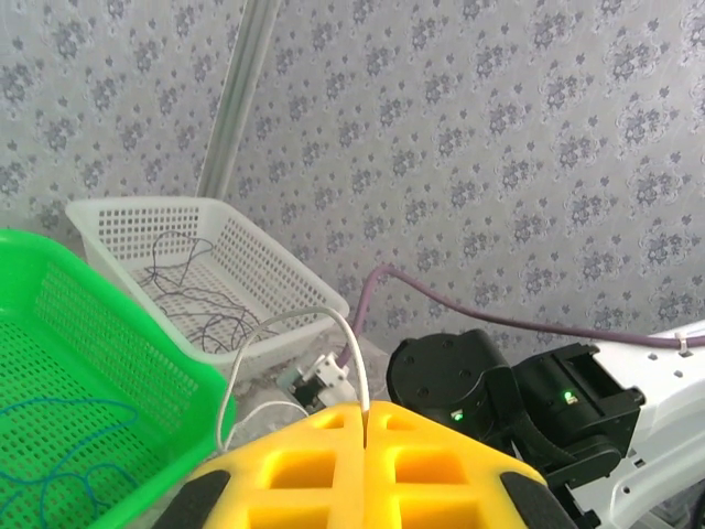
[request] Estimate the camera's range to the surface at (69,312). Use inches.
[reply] Depth: 19.1 inches.
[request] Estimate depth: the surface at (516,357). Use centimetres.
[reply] It's 73.1 centimetres away.
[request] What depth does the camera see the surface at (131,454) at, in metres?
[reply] Around 0.422 metres.
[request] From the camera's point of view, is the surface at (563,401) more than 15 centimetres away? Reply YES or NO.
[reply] YES
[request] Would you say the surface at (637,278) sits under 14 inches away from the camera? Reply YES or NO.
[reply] NO
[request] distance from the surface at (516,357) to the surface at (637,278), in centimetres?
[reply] That's roughly 22.2 centimetres.
